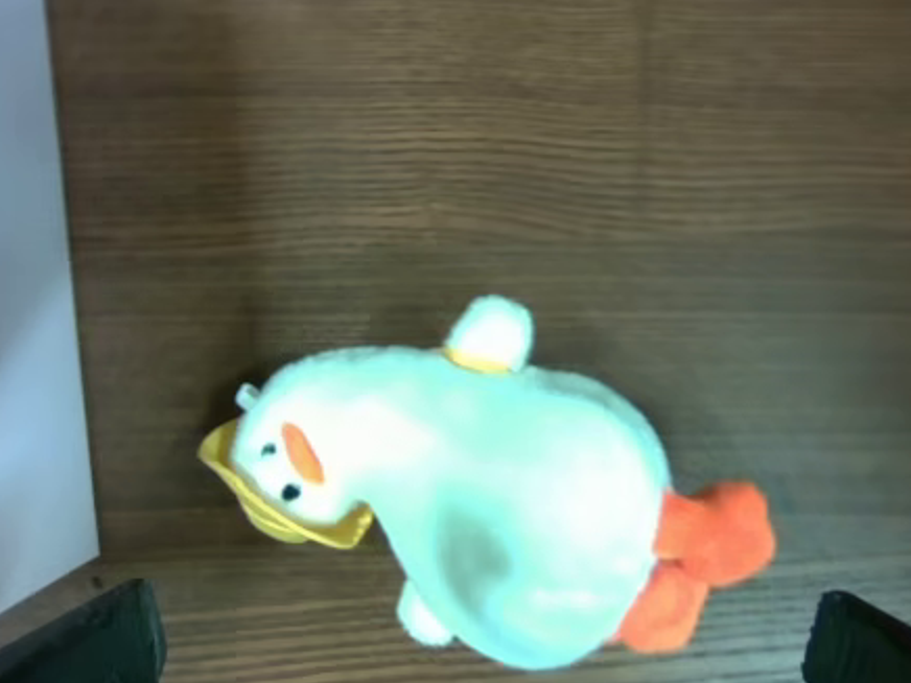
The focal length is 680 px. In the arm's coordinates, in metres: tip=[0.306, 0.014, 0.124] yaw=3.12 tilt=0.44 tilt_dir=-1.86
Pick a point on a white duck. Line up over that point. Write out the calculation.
White duck: at (500, 460)
Going straight down, the gripper lands at: (460, 509)
Offset right in the image ≈ 0.009 m
Offset up in the image ≈ 0.012 m
Image right, in the arm's axes = (cos(yaw), sin(yaw)) = (cos(3.12), sin(3.12)) = (-1.000, 0.022)
Image up, in the arm's axes = (-sin(yaw), cos(yaw)) = (-0.022, -1.000)
Move = offset right × image right + offset up × image up = 0.009 × (-1.000, 0.022) + 0.012 × (-0.022, -1.000) = (-0.009, -0.012) m
Goal = tip + move = (0.306, 0.014) + (-0.009, -0.012) = (0.297, 0.002) m
Length of the move = √((-0.009)² + (-0.012)²) = 0.015 m
Lined up before moving (within 0.02 m)? 0.015 < 0.02, so yes
